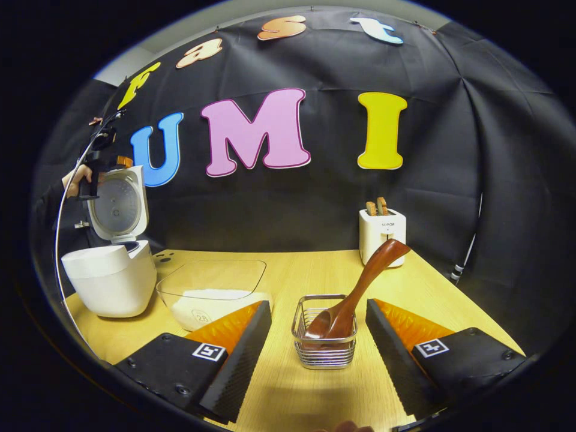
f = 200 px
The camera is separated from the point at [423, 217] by 556 mm.
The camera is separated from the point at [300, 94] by 501 mm.
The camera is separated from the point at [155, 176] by 632 mm.
